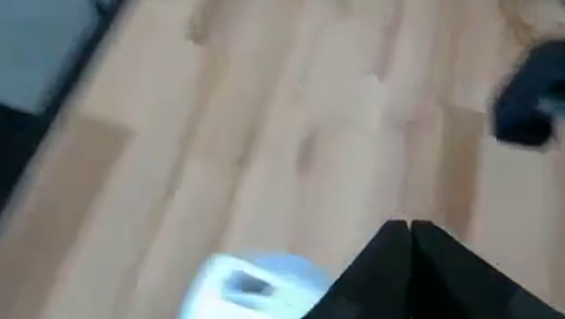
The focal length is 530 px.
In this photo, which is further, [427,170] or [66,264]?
[427,170]

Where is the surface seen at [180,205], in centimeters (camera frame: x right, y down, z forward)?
(-7.1, 3.3, 39.5)

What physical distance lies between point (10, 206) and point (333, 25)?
11.51 inches

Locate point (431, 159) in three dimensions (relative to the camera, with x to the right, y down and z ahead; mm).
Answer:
(124, 0, 426)

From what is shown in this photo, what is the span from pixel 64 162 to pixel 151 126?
0.064m

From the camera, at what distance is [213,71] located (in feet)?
1.480

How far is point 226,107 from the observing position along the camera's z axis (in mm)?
436

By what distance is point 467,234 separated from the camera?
397mm

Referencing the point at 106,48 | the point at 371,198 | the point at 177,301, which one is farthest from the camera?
the point at 106,48

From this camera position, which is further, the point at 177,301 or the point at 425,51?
the point at 425,51

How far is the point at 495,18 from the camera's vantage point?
19.89 inches

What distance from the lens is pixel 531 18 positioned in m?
0.510

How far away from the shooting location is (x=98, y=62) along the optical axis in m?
0.447

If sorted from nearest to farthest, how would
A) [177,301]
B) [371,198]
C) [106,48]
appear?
[177,301]
[371,198]
[106,48]

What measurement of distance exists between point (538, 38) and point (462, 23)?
0.081m

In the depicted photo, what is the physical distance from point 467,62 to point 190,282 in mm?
310

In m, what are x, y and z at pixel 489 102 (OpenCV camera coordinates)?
(0.188, -0.052, 0.458)

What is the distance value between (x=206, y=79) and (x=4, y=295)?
206 millimetres

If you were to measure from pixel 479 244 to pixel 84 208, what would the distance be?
0.289 meters

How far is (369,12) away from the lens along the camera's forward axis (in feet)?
1.624

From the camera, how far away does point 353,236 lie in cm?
39.2

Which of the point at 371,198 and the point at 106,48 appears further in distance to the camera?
the point at 106,48

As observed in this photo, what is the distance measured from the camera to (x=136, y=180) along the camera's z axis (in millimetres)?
402
